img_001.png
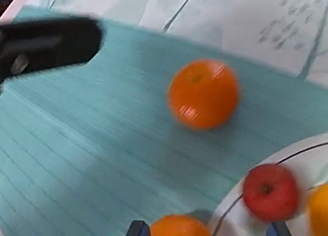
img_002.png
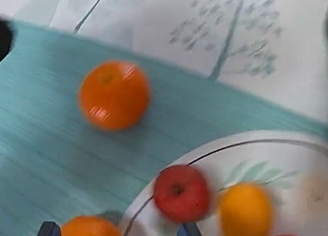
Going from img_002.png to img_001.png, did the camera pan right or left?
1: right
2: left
2: left
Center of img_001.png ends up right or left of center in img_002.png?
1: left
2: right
1: left
